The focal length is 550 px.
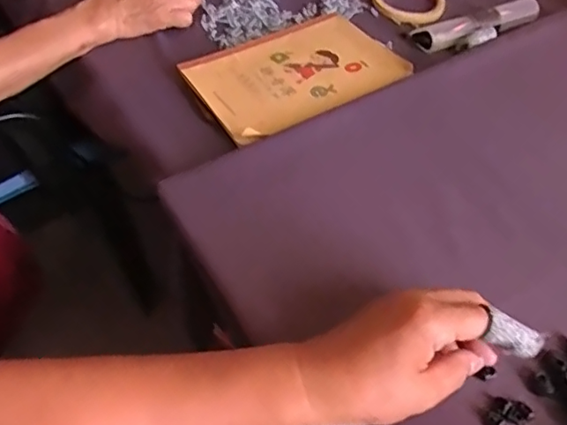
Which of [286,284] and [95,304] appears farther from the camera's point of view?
[95,304]

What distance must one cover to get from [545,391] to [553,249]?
130 millimetres

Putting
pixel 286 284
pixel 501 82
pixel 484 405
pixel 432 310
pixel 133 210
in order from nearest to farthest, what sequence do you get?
1. pixel 432 310
2. pixel 484 405
3. pixel 286 284
4. pixel 501 82
5. pixel 133 210

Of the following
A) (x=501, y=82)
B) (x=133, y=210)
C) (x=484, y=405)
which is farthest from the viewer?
(x=133, y=210)

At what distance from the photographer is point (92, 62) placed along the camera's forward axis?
2.085ft

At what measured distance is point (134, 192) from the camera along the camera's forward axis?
941 millimetres

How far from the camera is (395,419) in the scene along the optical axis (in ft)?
1.025

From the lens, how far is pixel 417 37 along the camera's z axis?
636mm

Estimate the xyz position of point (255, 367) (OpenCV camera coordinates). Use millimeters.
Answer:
(-16, 90, 319)

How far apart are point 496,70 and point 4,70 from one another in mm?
511

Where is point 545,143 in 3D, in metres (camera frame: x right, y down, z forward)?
(0.251, -0.066, 0.519)

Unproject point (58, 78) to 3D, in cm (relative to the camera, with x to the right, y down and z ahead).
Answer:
(-25.5, -15.2, 62.0)

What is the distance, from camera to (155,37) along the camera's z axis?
641mm

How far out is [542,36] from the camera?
2.016 feet

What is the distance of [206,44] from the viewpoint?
649 mm

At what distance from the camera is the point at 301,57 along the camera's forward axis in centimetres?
60.2

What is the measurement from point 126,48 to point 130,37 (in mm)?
13

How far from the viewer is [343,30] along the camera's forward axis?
2.047ft

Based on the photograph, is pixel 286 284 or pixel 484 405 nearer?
pixel 484 405

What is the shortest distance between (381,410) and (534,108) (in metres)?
0.376

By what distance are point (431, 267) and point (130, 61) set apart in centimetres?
42.8

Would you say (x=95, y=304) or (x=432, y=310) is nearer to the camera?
(x=432, y=310)

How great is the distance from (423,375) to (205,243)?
212 mm
